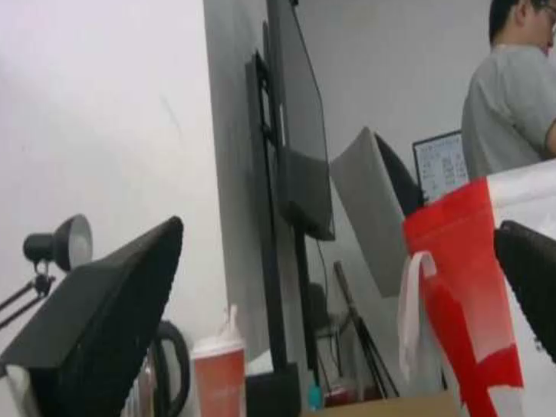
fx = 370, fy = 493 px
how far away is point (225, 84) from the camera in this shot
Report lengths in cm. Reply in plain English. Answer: The distance from the camera to point (225, 84) is 120.7 centimetres.
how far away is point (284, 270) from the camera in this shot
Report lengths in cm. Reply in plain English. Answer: The distance from the camera to point (284, 270) is 149.3 centimetres.
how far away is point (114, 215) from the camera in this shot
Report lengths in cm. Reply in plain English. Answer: The distance from the camera to point (114, 215) is 112.9 centimetres.
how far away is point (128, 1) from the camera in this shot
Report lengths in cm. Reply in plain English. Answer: The distance from the camera to point (128, 1) is 117.9 centimetres.
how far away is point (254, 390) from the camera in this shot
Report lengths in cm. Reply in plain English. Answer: The distance from the camera to point (254, 390) is 87.0 centimetres.
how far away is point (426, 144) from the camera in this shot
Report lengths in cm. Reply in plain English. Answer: The distance from the camera to point (426, 144) is 285.0 centimetres.
